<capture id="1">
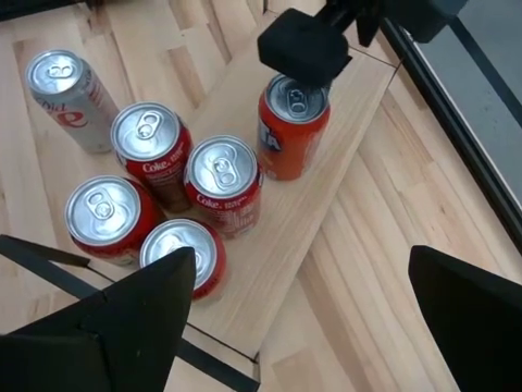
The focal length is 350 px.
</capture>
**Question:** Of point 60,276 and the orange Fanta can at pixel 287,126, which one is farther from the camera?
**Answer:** orange Fanta can at pixel 287,126

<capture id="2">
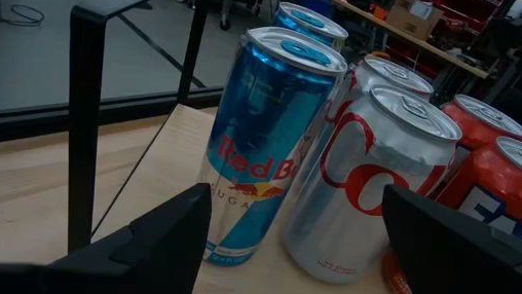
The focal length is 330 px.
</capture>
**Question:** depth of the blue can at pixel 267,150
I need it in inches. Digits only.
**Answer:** 6.3

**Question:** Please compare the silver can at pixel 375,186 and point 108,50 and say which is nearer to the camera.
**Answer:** silver can at pixel 375,186

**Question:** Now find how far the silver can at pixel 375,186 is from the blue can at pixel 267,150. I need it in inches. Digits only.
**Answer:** 2.4

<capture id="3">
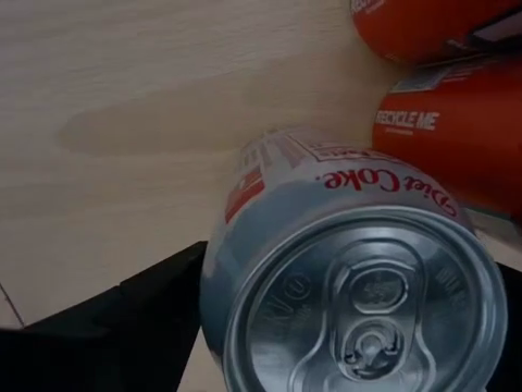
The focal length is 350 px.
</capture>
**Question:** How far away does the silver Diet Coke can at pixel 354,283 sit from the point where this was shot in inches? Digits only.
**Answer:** 2.6

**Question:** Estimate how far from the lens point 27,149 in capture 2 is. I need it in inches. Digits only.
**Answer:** 11.3

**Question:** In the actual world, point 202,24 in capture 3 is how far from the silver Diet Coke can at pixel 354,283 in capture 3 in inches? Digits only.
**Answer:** 5.5

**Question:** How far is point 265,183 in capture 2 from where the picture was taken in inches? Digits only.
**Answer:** 6.8

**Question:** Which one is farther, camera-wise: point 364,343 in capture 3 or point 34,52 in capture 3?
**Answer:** point 34,52 in capture 3

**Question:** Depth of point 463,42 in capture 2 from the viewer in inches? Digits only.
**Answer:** 107.4

